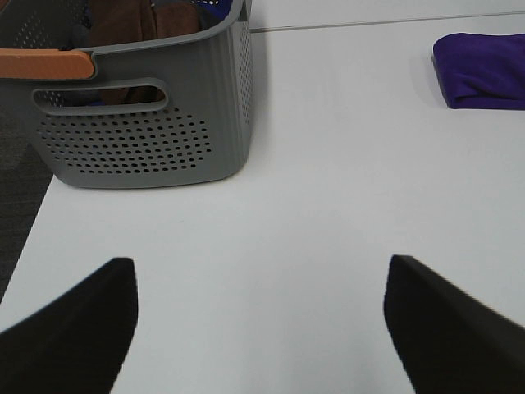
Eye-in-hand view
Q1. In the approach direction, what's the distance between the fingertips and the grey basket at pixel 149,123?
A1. 28.5 cm or so.

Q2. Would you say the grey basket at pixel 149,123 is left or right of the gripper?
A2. From what I can see, left.

